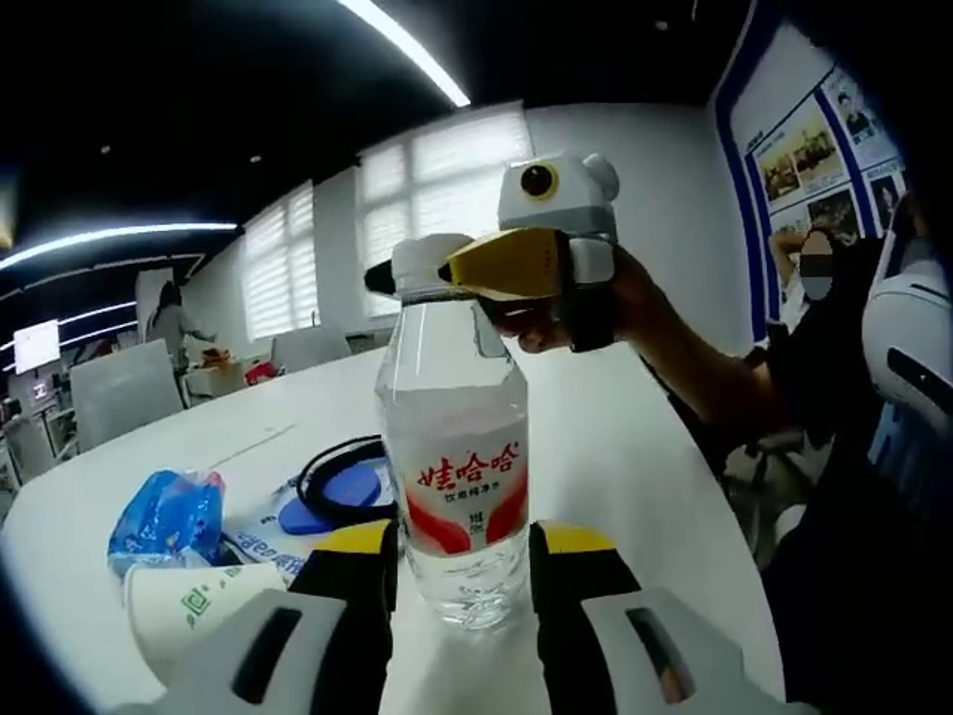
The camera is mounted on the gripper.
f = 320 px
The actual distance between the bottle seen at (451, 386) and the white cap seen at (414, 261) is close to 43 millimeters.
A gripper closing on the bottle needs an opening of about 46 millimeters.
